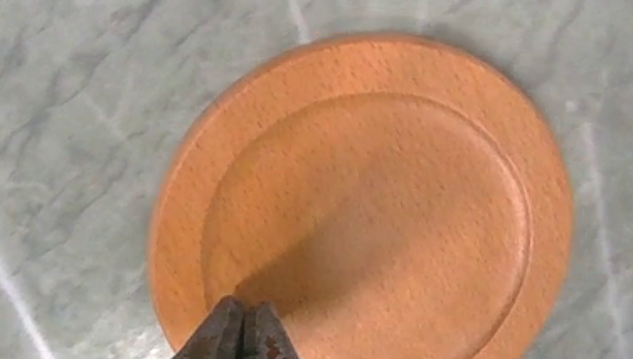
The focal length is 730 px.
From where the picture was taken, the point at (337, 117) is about 5.5 inches away.
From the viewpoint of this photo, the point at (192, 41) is 5.4 inches away.
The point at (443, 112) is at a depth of 5.6 inches.
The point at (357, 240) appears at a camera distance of 5.7 inches.
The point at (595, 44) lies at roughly 6.0 inches from the camera.
